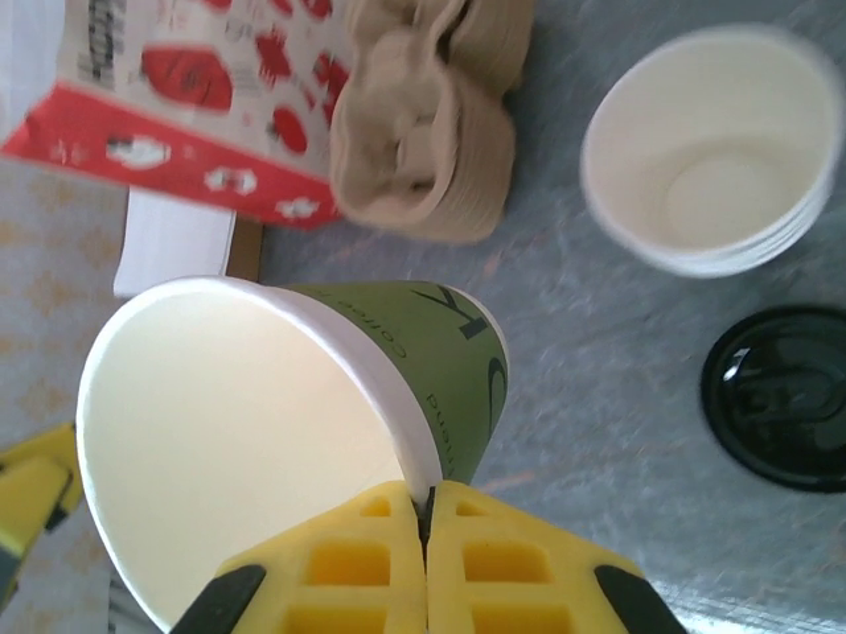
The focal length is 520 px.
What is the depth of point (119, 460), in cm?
12.3
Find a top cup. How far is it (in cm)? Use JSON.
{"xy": [711, 148], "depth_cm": 27.1}
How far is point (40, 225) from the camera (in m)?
0.69
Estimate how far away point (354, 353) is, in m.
0.09
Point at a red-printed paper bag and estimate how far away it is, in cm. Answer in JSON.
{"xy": [201, 99], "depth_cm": 34.2}
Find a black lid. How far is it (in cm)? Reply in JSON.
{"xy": [773, 375], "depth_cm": 27.2}
